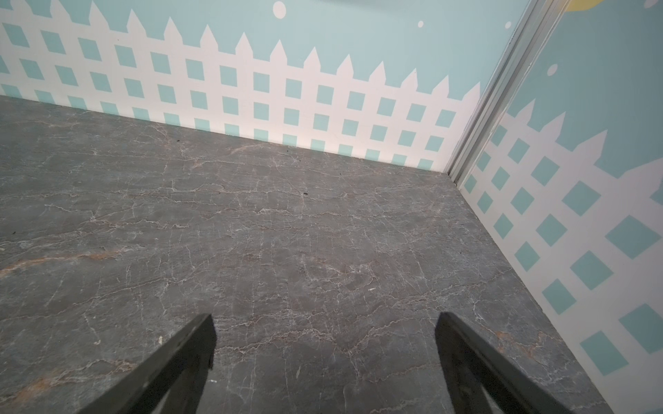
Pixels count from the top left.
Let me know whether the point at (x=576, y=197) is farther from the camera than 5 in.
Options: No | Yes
Yes
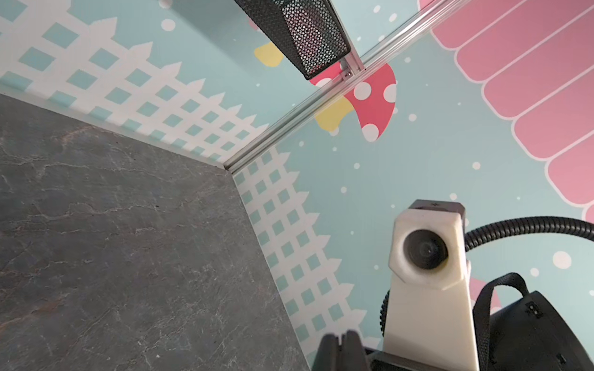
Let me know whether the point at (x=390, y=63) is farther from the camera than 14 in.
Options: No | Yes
Yes
